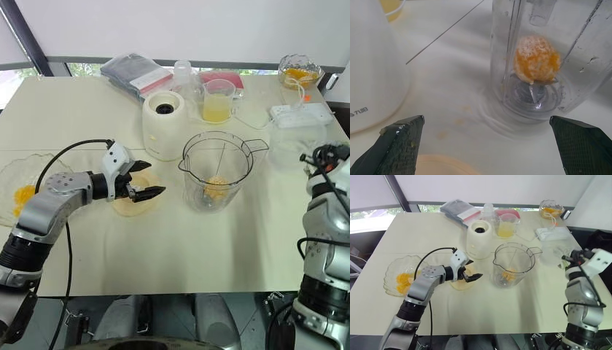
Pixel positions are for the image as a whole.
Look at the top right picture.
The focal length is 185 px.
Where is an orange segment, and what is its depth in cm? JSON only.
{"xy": [536, 59], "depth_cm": 19.6}
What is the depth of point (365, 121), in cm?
19.5
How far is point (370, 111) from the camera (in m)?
0.19
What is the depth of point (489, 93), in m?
0.26
